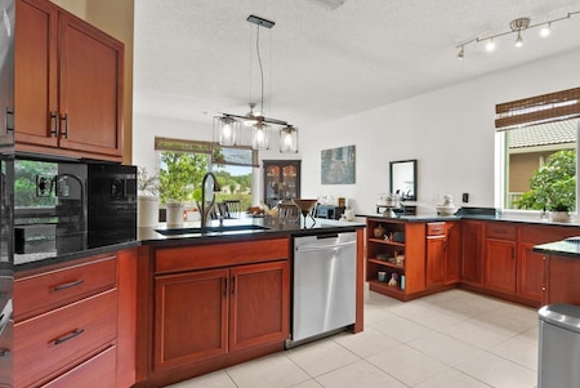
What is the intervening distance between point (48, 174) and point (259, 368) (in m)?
1.80

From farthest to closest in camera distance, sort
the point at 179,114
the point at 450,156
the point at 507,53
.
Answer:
the point at 179,114, the point at 450,156, the point at 507,53

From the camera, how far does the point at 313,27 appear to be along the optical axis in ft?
10.3

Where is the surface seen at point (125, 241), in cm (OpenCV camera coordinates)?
(-87, 26, 188)

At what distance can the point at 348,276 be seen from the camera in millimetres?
2630

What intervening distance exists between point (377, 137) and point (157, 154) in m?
4.49

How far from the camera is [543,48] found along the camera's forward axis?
323 centimetres

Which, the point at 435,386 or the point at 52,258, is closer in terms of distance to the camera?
the point at 52,258

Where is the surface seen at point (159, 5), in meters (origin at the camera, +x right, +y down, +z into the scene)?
(-1.08, -1.59, 2.91)

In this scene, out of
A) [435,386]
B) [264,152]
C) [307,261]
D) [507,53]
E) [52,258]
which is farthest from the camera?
[264,152]

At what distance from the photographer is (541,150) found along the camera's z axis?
3709mm

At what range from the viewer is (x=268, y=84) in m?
4.91

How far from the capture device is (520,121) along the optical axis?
3.73 m

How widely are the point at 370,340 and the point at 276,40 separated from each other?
120 inches

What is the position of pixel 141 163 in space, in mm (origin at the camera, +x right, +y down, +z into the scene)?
(-2909, -618, 6898)

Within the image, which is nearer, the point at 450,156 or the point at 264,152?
the point at 450,156

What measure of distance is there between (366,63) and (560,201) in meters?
2.82

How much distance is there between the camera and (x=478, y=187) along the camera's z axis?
13.7 ft

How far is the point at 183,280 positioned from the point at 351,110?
506 cm

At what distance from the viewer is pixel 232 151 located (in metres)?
7.76

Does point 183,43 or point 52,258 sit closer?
point 52,258

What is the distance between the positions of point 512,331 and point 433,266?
114 centimetres

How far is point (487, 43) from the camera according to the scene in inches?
122
